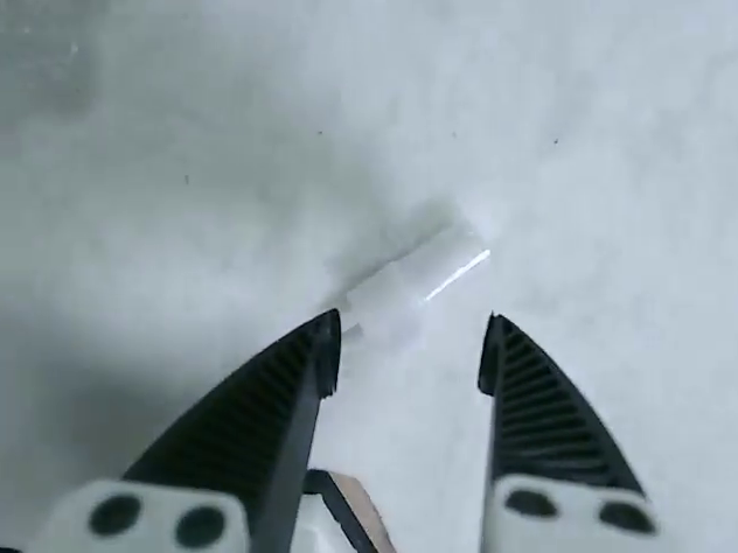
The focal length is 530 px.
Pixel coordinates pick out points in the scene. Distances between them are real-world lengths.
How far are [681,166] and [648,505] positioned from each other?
0.374 ft

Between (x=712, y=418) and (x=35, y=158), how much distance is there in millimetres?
234

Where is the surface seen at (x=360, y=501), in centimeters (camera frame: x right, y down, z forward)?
(-0.3, 8.4, 19.7)

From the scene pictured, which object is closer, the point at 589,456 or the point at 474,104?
the point at 589,456

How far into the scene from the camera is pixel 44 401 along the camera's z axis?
0.601 feet

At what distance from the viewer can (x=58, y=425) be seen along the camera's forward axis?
0.186 metres

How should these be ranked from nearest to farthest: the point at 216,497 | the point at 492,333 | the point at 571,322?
the point at 216,497
the point at 492,333
the point at 571,322

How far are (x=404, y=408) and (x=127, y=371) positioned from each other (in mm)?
94

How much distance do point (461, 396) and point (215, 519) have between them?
12.0 centimetres

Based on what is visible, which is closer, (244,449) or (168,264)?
(244,449)

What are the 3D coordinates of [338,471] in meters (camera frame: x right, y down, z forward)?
(-0.011, 0.071, 0.192)

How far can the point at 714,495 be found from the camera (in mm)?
194

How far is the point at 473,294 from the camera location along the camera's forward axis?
167mm

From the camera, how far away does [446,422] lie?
0.185 m

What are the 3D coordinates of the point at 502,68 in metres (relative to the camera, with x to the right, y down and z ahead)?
(0.037, -0.057, 0.145)

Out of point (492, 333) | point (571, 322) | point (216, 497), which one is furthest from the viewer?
point (571, 322)

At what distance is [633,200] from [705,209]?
23 mm

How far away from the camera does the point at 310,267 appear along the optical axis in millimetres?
165

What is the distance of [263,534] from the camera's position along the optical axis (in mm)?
80

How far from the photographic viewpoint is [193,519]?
73 millimetres

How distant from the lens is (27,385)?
0.593 ft

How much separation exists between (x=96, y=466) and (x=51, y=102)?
0.411 ft
